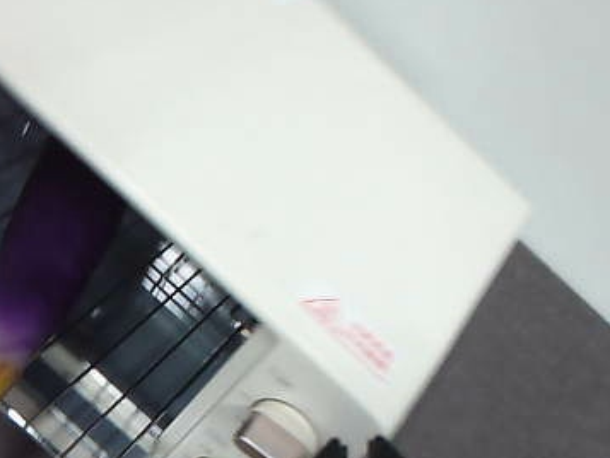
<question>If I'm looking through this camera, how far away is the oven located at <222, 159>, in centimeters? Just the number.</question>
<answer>35.3</answer>
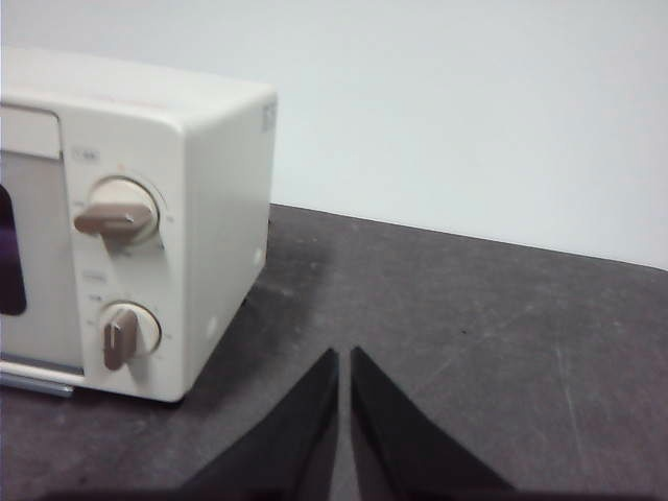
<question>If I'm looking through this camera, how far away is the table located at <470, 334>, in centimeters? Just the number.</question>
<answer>47.8</answer>
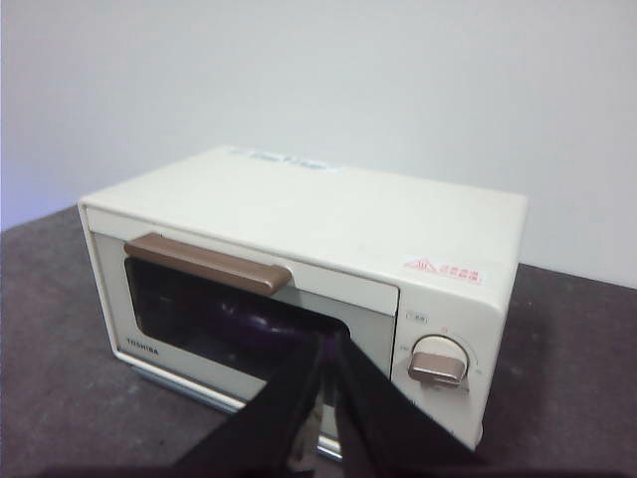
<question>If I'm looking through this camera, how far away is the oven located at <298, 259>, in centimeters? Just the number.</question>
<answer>31.7</answer>
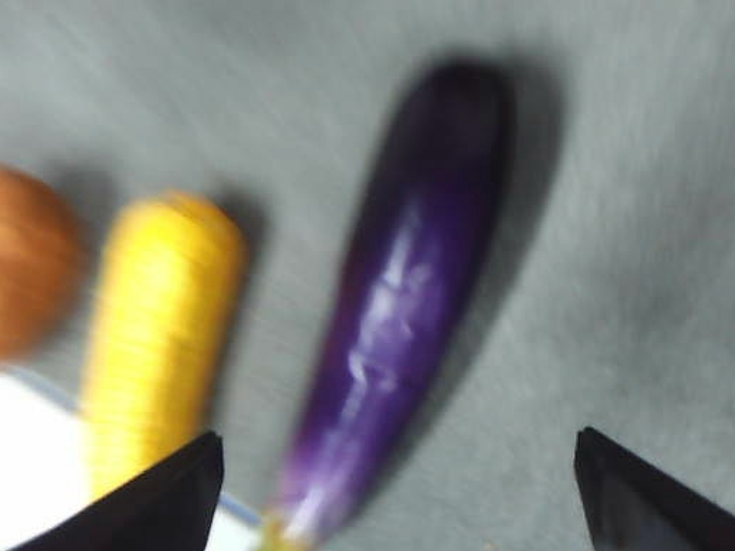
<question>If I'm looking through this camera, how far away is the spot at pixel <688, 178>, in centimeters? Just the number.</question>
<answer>21.3</answer>
